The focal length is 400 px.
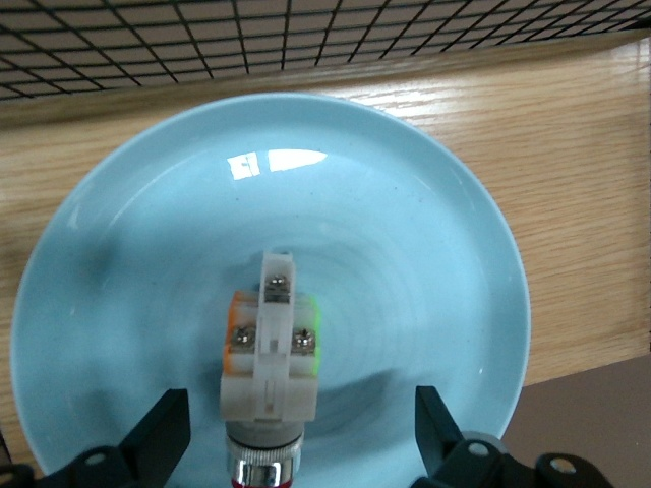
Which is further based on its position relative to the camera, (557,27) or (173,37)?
(557,27)

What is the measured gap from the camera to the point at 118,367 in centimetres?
14.6

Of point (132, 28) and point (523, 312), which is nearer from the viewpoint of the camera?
point (132, 28)

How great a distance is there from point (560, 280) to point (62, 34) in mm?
209

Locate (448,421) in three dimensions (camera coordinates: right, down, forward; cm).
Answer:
(3.7, 5.4, 12.2)

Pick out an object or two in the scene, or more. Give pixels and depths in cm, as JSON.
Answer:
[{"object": "plate", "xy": [427, 243], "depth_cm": 15.9}, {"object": "red button", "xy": [271, 357], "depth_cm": 11.9}]

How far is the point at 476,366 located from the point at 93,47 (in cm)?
17.8

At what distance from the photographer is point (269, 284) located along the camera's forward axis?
0.405 feet

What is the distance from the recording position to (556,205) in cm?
17.4

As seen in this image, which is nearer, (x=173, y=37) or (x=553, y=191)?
(x=173, y=37)

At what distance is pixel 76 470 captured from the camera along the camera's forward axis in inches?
3.93

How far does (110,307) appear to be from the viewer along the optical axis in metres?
0.142

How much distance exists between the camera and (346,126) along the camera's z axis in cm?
13.9

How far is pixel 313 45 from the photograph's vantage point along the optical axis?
5.14 inches

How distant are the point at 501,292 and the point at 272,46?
0.125 m

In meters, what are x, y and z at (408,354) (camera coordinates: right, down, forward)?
(0.034, 0.045, 0.168)

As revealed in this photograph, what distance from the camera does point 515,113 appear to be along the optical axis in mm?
164

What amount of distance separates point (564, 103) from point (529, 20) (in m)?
0.044
